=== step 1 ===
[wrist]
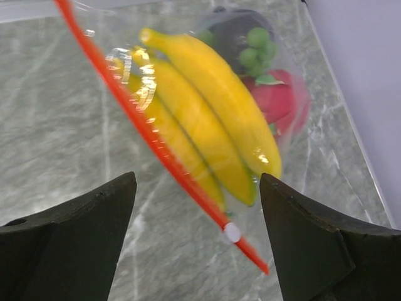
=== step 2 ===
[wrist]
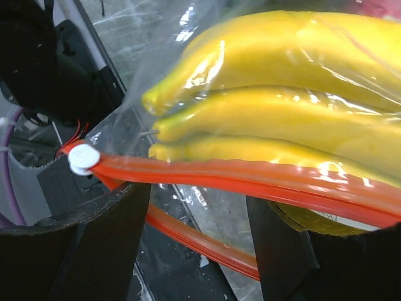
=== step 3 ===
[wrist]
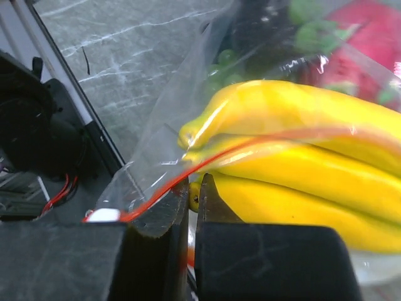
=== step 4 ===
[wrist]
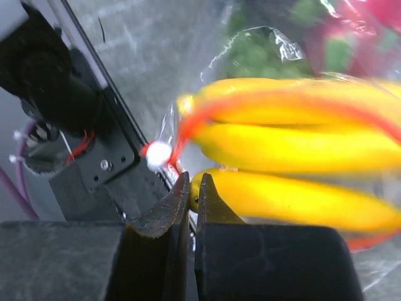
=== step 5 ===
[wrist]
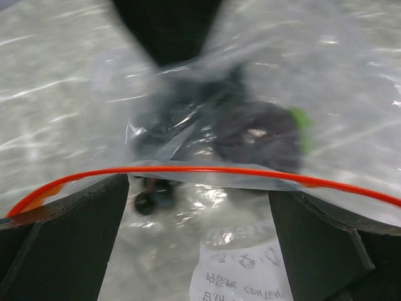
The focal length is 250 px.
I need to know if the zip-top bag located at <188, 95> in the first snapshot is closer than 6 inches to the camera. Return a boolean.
false
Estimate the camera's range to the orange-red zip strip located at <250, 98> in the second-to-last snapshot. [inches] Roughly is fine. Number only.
7
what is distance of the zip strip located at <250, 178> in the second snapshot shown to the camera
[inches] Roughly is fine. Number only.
4
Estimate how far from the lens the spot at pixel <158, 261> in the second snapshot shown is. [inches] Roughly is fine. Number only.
9
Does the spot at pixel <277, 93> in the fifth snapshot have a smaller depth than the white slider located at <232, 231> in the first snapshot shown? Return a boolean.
false
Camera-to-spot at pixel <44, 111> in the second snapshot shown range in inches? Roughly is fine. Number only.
9
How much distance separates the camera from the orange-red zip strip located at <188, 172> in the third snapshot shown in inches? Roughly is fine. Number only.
5
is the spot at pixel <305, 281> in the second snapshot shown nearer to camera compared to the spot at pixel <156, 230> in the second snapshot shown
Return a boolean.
true
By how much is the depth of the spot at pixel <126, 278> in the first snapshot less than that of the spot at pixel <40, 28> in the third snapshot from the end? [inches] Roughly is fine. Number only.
3
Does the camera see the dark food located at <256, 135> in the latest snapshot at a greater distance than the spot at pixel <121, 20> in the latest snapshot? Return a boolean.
true
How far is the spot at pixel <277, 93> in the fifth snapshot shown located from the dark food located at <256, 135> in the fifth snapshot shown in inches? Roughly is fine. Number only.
2
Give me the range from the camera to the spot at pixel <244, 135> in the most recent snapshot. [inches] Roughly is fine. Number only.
9
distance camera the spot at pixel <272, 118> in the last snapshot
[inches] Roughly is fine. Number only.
9
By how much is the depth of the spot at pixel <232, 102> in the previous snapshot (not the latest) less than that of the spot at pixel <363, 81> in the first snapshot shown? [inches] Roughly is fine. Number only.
10
